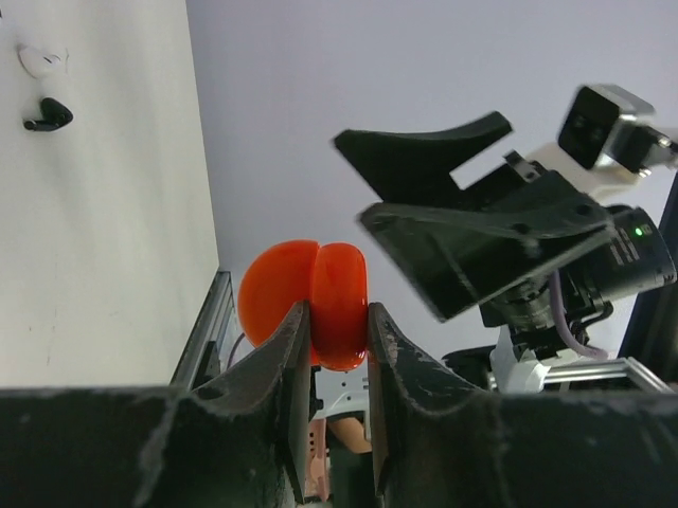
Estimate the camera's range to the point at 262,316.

About 15.7 centimetres.

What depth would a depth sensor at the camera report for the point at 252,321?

About 15.8 centimetres.

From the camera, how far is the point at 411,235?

About 20.5 centimetres.

